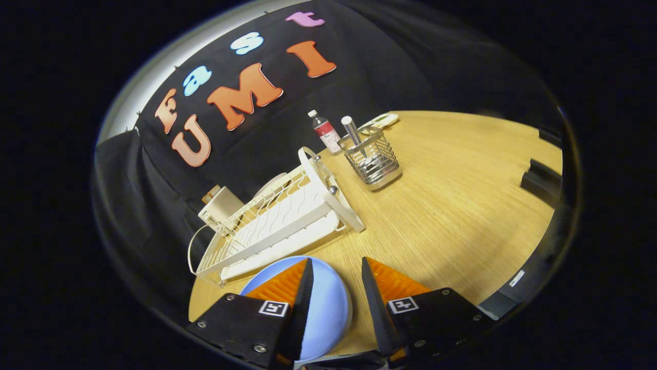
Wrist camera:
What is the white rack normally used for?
Drying dishes.
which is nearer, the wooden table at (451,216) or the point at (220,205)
The wooden table.
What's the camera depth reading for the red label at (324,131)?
51.9 centimeters.
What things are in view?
A gripper, a blue plate, a white dish rack, a metal mesh basket, a bottle, a wooden table and colourful letters on black cloth are in view.
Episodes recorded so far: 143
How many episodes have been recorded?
So far, 143 episodes have been recorded.
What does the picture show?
A fisheye view shows a gripper over a blue plate on a wooden table, with a white dish rack, a wire basket and a bottle near a black backdrop with colourful letters.
